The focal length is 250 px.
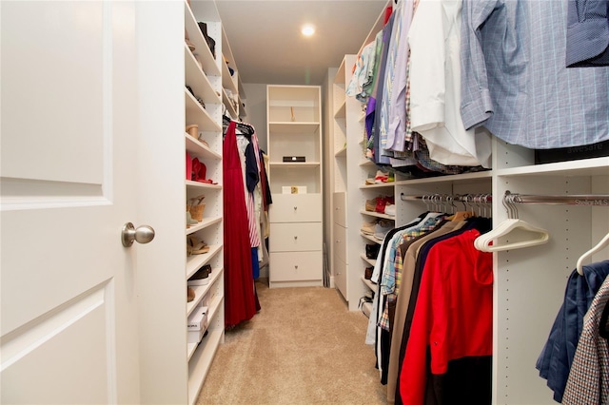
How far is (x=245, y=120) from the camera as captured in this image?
2.91 metres

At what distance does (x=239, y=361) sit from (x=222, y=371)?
108mm

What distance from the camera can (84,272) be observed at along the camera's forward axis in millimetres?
427

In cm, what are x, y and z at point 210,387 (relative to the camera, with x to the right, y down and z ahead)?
(-47, 94, 126)

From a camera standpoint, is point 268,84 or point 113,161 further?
point 268,84

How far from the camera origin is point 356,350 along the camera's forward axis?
1.54 meters

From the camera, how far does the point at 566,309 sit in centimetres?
56

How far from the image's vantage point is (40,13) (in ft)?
1.14

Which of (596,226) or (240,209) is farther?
(240,209)

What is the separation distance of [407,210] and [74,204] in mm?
1546

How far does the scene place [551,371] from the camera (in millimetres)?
583

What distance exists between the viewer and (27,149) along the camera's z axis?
33cm

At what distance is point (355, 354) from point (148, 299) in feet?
3.87

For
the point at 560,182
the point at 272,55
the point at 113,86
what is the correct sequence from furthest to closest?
the point at 272,55
the point at 560,182
the point at 113,86

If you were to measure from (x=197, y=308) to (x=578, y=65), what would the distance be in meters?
1.70

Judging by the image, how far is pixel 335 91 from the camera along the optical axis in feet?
7.93

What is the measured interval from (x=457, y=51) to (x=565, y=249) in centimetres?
73

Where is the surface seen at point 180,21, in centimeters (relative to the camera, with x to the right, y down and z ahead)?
(-52, -76, 105)

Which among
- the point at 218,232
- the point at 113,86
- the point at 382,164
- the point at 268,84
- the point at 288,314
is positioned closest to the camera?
the point at 113,86

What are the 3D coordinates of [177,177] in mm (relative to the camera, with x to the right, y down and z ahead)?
(-539, -107, 1059)

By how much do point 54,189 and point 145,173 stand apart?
0.74m

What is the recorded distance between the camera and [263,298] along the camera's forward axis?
2.38 m
